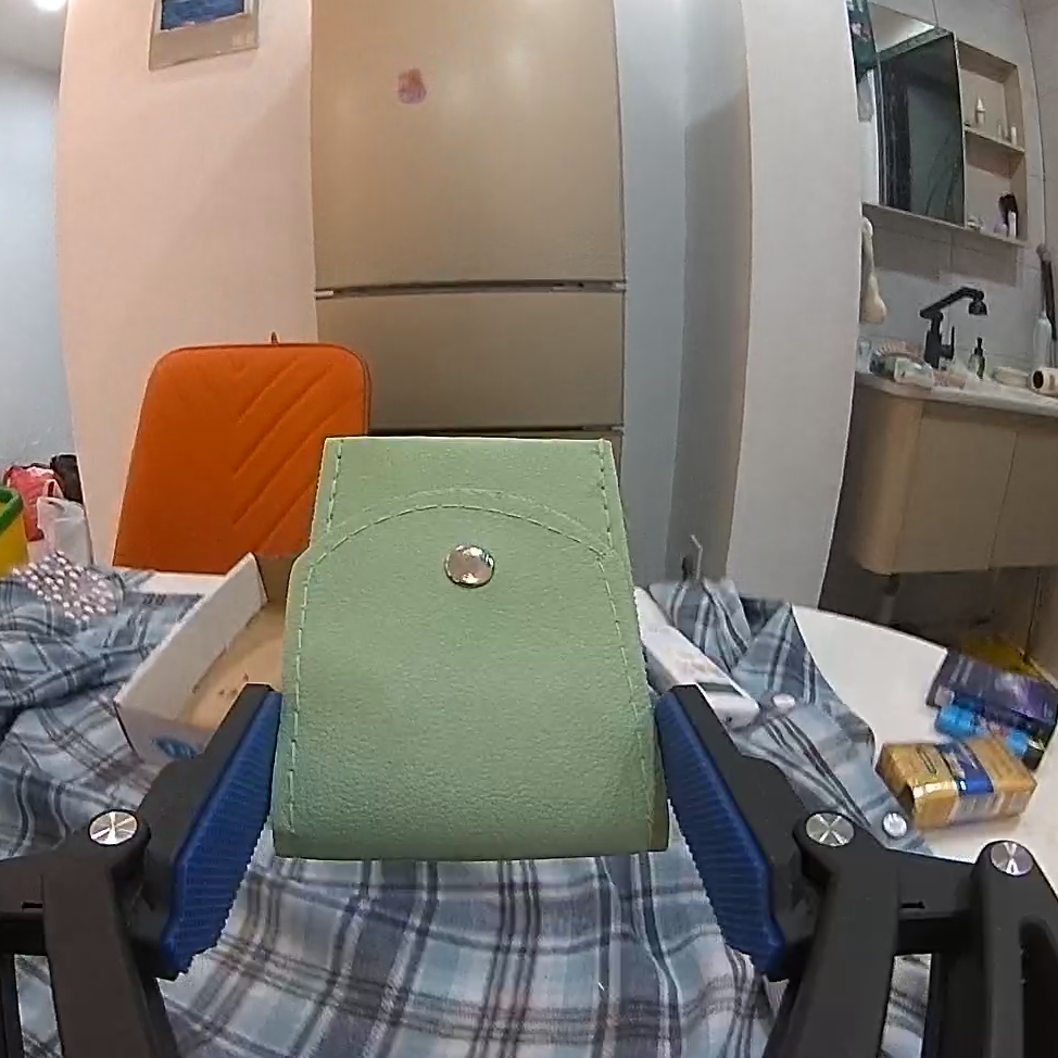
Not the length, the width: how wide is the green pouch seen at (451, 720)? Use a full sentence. In reality, the green pouch seen at (451, 720) is 68 mm wide.
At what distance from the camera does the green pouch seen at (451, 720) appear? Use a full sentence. The z-distance from the camera to the green pouch seen at (451, 720) is 115 mm.
